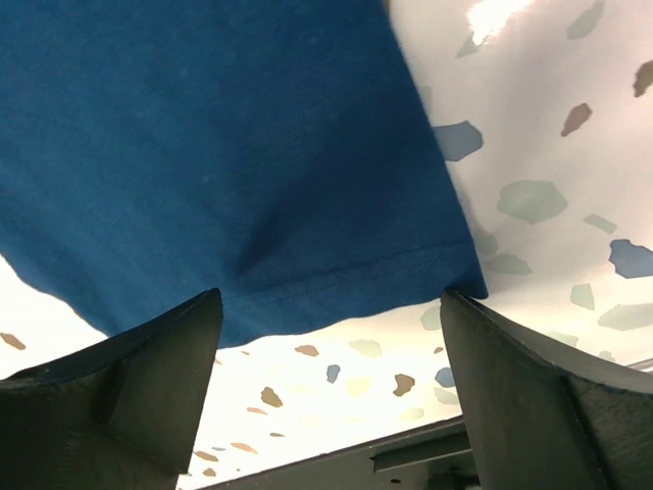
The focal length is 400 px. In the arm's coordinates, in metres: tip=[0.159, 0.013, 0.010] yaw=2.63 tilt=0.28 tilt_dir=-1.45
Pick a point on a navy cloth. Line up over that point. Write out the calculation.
Navy cloth: pixel (241, 147)
Where the gripper would land: (333, 290)
Error right in the picture ≈ -0.029 m
Error up in the picture ≈ 0.056 m
Picture right, in the arm's axes = (cos(yaw), sin(yaw)) = (cos(2.63), sin(2.63)) = (-0.872, 0.490)
Picture up, in the arm's axes = (-sin(yaw), cos(yaw)) = (-0.490, -0.872)
Move = error right × picture right + error up × picture up = -0.029 × (-0.872, 0.490) + 0.056 × (-0.490, -0.872) = (-0.002, -0.063) m
Target = tip + move = (0.159, 0.013) + (-0.002, -0.063) = (0.157, -0.050) m
Distance to move = √((-0.002)² + (-0.063)²) = 0.063 m
Lined up before the move (within 0.02 m)? 0.063 ≥ 0.02, so no
